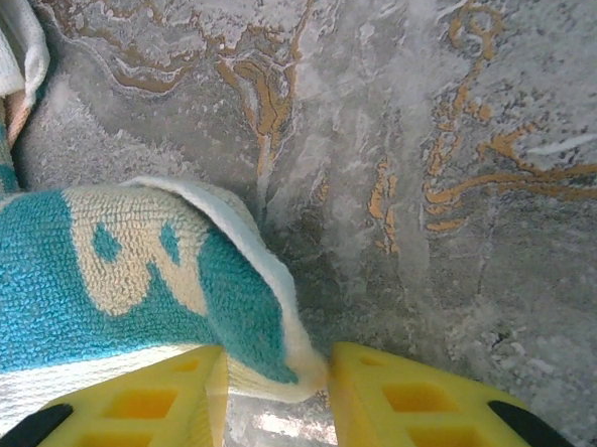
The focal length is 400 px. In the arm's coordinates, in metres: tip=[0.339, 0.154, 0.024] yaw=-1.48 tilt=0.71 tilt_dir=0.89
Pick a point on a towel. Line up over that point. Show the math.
Towel: at (83, 285)
Going straight down, the gripper lands at: (280, 361)
Gap right in the image ≈ -0.040 m
Gap up in the image ≈ 0.019 m
Image right, in the arm's axes = (cos(yaw), sin(yaw)) = (cos(-1.48), sin(-1.48)) = (0.091, -0.996)
Image up, in the arm's axes = (-sin(yaw), cos(yaw)) = (0.996, 0.091)
Move = gap right * image right + gap up * image up = -0.040 * (0.091, -0.996) + 0.019 * (0.996, 0.091) = (0.015, 0.042) m
New position = tip + move = (0.339, 0.154) + (0.015, 0.042) = (0.354, 0.196) m
Distance to move = sqrt(0.015^2 + 0.042^2) = 0.045 m
Lined up to begin with (within 0.02 m)? 0.045 >= 0.02, so no
